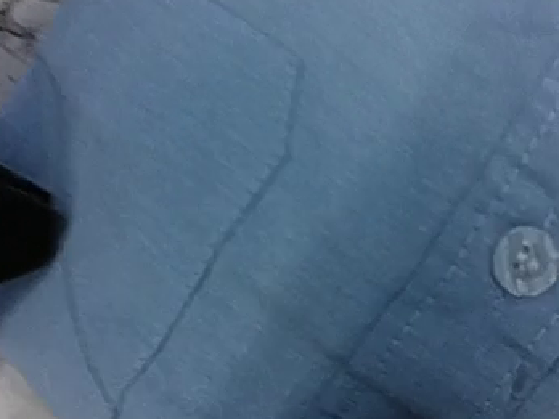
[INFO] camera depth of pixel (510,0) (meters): 0.13
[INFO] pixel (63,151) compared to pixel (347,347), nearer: pixel (347,347)
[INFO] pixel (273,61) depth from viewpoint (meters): 0.15
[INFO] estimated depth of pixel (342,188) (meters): 0.13
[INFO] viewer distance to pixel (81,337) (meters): 0.15
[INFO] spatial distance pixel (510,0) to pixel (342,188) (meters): 0.07
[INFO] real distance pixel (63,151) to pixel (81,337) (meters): 0.06
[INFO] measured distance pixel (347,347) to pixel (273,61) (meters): 0.08
